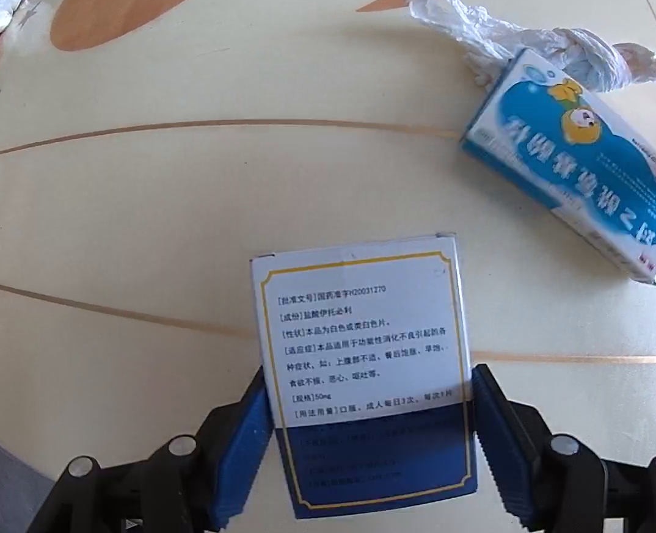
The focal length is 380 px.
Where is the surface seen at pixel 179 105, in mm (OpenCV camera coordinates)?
(-84, -88, 184)

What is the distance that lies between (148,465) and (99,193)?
16.8 centimetres

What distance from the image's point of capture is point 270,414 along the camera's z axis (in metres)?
0.11

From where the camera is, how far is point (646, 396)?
0.13 meters

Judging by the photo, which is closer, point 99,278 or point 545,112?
point 545,112

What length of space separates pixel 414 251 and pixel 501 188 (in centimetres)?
8.2

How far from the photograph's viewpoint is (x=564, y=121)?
0.434ft

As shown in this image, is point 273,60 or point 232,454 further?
point 273,60

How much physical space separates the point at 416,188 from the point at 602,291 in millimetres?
103

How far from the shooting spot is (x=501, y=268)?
5.99 inches

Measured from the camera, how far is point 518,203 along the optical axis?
15.5 centimetres

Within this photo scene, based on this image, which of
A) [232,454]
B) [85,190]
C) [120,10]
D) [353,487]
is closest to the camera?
[232,454]

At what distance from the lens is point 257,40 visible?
18.5 cm

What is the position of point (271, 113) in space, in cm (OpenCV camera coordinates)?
(-3.0, -7.6, 17.6)

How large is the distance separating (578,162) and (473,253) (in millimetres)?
64

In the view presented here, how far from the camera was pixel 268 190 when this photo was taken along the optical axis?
17.0 centimetres

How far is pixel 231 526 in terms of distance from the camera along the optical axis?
0.492 feet

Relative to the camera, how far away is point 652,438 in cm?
12.8

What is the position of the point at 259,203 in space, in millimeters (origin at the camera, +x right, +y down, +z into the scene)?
(-32, -29, 169)

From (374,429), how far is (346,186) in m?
0.10

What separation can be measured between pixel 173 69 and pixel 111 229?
3.92 inches

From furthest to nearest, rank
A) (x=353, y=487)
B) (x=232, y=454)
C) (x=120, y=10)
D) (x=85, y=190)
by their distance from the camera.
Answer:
(x=120, y=10)
(x=85, y=190)
(x=353, y=487)
(x=232, y=454)

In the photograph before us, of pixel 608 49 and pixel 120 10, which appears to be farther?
pixel 120 10
